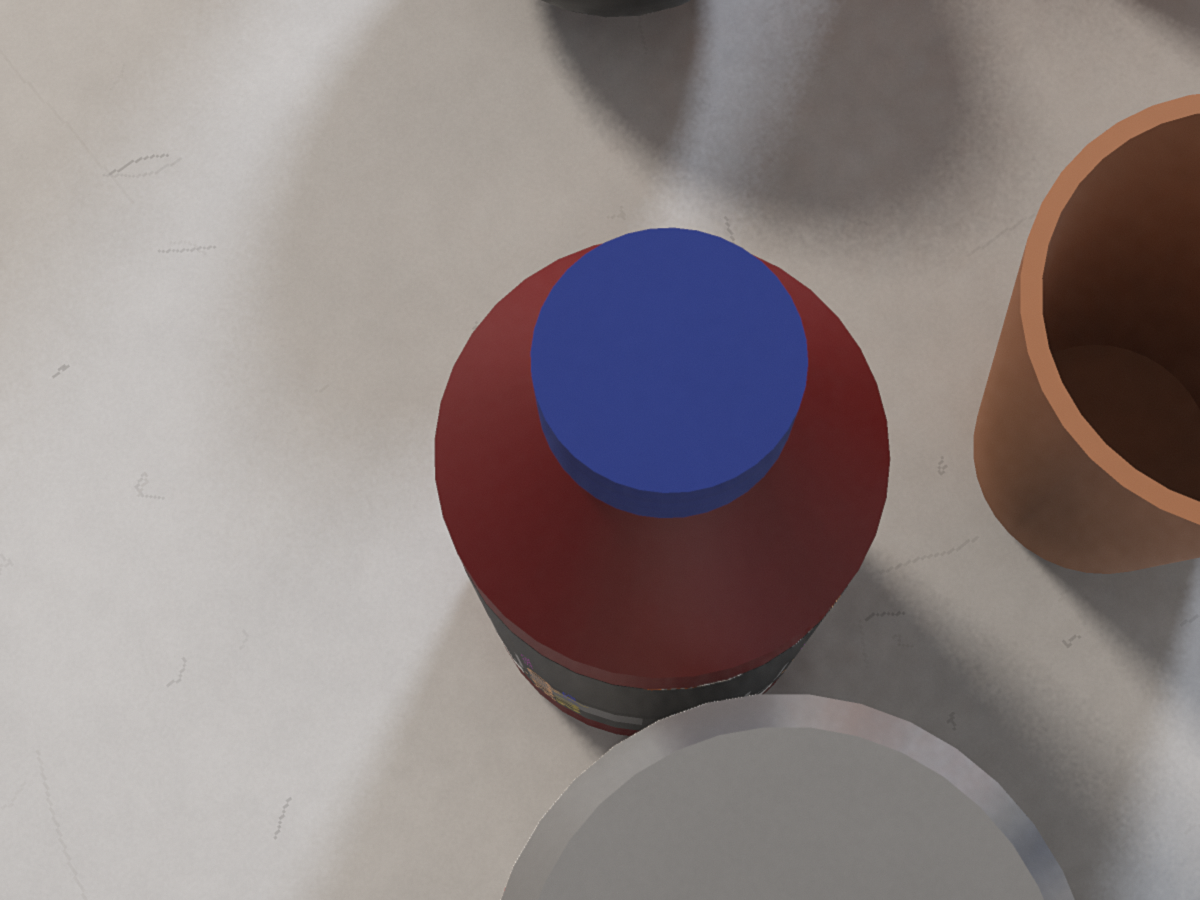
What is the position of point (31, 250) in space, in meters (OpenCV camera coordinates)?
(-0.110, -0.039, 0.333)

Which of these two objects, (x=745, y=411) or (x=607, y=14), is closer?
(x=745, y=411)

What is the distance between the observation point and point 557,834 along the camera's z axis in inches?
7.35

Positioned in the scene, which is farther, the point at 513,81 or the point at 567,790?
the point at 513,81

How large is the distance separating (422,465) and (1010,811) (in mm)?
159

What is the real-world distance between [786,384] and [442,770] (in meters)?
0.15

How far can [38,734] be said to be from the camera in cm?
31.0

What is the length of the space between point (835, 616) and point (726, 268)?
5.41 inches

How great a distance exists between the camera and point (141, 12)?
0.34 metres

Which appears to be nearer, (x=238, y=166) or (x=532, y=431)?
(x=532, y=431)

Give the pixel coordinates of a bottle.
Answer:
(659, 473)

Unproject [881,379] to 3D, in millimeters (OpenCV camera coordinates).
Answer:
(53, -13, 324)

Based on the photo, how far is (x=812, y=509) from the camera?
20.9cm

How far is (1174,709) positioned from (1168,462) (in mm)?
45

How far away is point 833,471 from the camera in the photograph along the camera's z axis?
8.33 inches

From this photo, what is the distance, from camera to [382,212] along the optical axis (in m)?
0.33

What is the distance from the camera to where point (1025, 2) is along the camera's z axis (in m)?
0.34

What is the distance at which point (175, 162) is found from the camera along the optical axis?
1.105 ft
